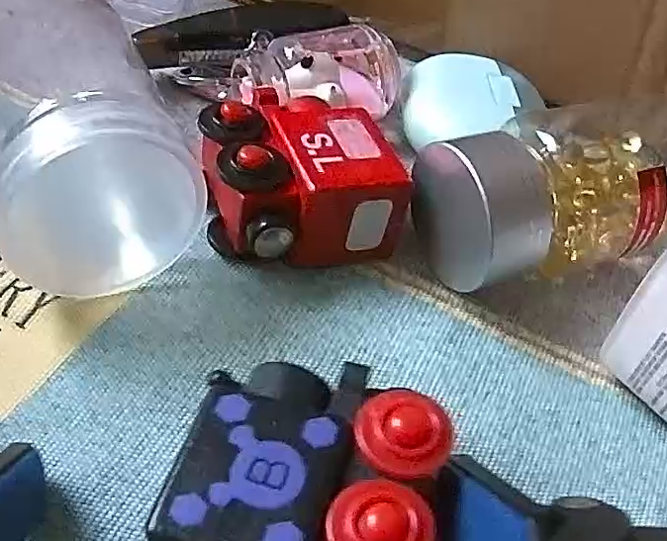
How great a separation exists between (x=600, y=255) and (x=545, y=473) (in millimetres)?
63

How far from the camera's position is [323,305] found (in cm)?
19.5

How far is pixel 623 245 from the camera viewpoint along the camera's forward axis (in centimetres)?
19.5

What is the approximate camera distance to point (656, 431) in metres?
0.179

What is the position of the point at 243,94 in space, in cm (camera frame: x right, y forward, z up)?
(-2.8, 22.8, 5.6)

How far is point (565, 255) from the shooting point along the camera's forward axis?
0.191 metres

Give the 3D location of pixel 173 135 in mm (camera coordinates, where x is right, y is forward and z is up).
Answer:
(-37, 168, 32)

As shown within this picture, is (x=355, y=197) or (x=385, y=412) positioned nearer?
(x=385, y=412)

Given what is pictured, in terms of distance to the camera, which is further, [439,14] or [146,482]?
[439,14]

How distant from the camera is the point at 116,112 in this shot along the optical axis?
0.161m

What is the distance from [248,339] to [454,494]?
0.076 metres

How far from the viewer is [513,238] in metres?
0.178

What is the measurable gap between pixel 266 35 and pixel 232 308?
0.105m

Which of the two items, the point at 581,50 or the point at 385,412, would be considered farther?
the point at 581,50

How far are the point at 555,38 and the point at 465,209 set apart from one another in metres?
0.105

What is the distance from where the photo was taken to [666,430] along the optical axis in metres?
0.180

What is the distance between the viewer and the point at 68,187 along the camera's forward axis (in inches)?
6.21
